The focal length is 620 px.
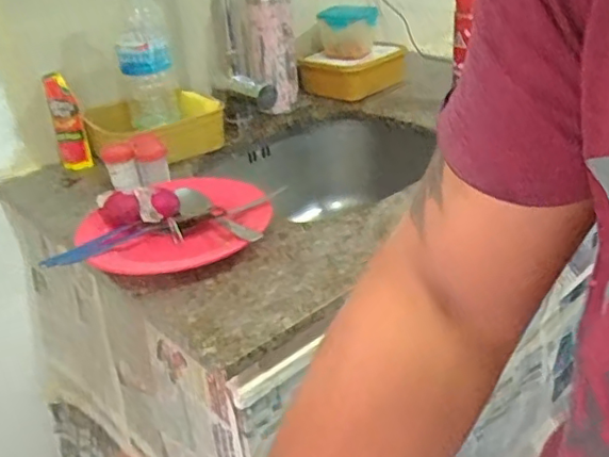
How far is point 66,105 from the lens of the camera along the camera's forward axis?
3.061ft

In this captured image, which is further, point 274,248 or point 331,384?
point 274,248

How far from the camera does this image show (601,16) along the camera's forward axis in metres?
0.20

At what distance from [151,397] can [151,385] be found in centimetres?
2.4

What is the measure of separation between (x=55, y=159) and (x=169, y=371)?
0.47 m

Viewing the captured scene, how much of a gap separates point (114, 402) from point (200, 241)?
0.35 m

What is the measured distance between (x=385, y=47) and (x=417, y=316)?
0.97m

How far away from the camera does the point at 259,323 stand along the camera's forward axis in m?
0.61

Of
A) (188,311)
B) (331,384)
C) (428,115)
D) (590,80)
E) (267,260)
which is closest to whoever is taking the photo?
(590,80)

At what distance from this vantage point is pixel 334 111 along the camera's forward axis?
113.5 centimetres

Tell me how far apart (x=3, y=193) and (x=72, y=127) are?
0.14m

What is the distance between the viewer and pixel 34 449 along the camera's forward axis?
1221 millimetres

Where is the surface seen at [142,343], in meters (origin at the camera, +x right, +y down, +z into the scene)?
(-0.190, 0.135, 0.757)

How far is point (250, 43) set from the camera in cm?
104.7

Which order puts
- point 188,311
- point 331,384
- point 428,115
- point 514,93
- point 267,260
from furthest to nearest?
point 428,115 → point 267,260 → point 188,311 → point 331,384 → point 514,93

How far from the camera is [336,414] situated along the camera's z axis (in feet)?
1.08

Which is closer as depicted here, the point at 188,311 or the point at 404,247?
the point at 404,247

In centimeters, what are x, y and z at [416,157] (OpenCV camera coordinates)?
(19.5, -12.4, 106.6)

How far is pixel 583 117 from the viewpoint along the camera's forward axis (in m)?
0.22

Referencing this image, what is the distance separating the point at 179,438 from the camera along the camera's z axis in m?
0.77

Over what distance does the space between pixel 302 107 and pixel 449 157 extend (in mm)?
873

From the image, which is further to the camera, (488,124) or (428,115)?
(428,115)

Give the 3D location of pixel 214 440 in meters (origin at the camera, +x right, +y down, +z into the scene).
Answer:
(-0.096, 0.227, 0.692)
